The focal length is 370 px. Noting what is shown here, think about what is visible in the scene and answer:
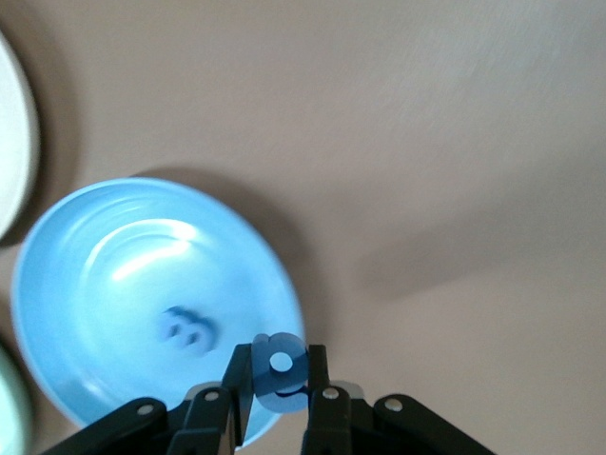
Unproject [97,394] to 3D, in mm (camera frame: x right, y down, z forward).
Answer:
(-156, 127, 277)

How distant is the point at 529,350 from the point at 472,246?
0.079m

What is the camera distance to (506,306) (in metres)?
0.225

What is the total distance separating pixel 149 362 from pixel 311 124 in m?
0.206

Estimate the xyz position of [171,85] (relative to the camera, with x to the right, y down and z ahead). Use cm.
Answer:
(-8.1, -8.8, 22.7)

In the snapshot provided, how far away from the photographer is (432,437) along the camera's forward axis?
94 mm

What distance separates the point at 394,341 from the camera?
0.792 ft

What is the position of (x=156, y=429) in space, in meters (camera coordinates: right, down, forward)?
(-0.042, 0.058, 0.105)

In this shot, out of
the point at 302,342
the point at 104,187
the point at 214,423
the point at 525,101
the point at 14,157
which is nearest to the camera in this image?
the point at 214,423

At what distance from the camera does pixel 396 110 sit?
210mm

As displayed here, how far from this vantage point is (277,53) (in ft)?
0.699

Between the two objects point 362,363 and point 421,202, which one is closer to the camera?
point 421,202

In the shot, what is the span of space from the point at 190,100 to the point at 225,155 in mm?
40

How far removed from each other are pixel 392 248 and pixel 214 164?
124 millimetres

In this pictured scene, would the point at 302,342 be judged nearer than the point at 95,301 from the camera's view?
Yes

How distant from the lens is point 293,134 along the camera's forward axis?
22.2 centimetres

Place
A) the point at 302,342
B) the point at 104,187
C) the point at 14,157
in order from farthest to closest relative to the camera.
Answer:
1. the point at 14,157
2. the point at 104,187
3. the point at 302,342

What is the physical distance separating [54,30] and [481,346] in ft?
1.102

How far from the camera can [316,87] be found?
0.214 metres

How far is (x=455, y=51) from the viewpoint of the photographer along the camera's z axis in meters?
0.199

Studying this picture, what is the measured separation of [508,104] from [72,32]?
0.264m

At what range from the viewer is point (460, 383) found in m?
0.241
